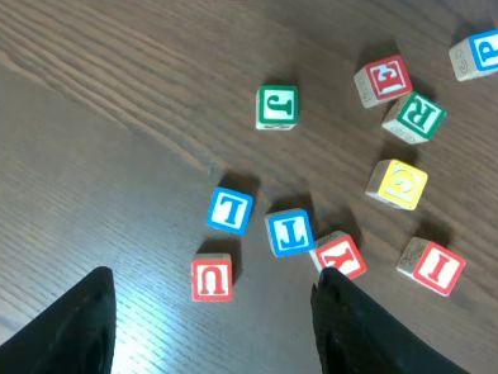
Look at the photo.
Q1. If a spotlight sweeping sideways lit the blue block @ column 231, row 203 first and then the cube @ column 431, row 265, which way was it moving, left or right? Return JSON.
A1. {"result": "right"}

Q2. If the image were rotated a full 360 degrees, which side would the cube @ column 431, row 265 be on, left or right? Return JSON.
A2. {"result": "right"}

